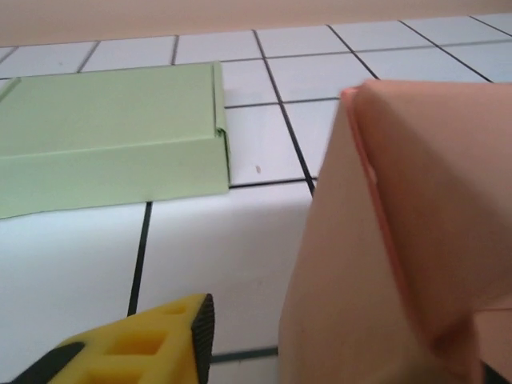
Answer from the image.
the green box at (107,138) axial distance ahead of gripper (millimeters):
96
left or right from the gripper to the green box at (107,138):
left
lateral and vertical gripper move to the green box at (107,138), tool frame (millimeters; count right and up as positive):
[-81, 24]
